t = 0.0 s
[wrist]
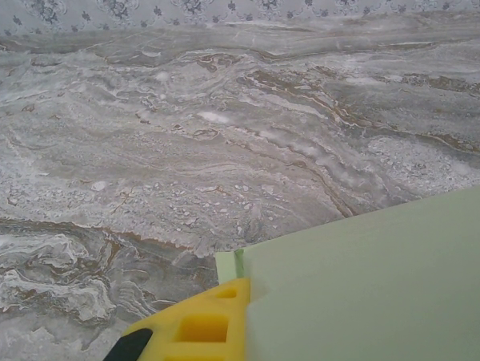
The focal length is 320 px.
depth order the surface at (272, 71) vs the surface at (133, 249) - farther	The surface at (272, 71)
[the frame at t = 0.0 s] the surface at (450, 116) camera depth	26.0 cm
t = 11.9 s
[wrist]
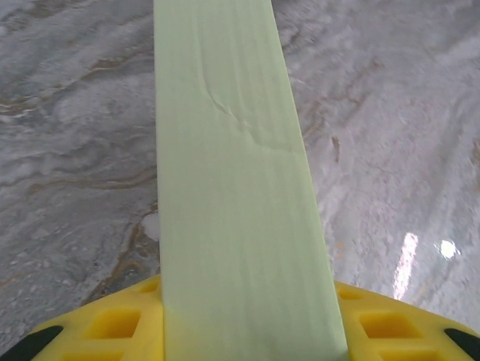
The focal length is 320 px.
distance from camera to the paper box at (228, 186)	7.7 cm
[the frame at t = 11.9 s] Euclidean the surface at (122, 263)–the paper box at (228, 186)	15.8 cm
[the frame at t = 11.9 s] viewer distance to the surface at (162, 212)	7.7 cm
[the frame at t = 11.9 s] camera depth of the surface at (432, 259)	21.6 cm
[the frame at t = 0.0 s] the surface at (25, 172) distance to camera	25.6 cm
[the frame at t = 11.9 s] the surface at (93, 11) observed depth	29.8 cm
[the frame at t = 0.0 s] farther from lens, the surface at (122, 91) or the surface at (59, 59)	The surface at (59, 59)
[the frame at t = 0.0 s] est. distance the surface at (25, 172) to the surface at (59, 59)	23.1 cm
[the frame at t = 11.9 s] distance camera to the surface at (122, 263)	20.6 cm
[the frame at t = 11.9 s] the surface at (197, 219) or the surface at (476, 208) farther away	The surface at (476, 208)
